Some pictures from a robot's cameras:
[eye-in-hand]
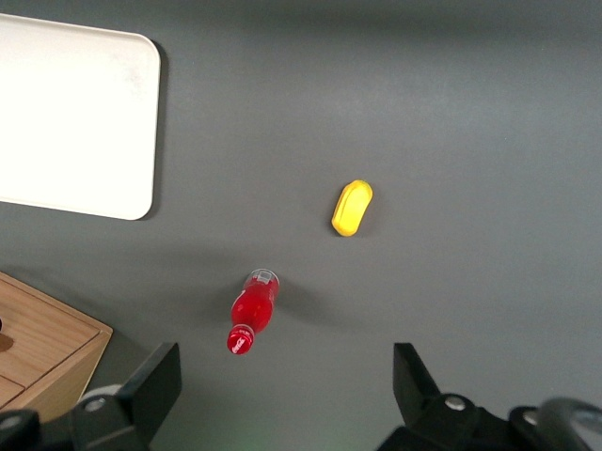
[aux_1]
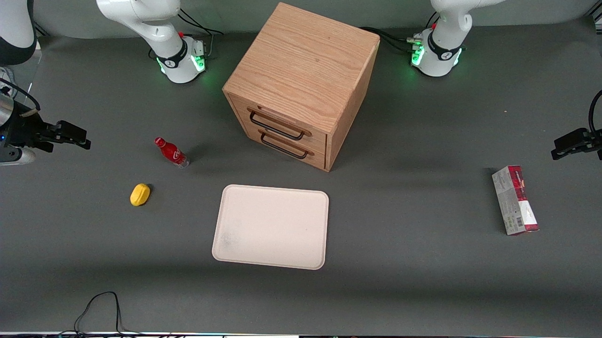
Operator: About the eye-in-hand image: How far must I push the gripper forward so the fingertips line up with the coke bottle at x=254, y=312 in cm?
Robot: 27.8
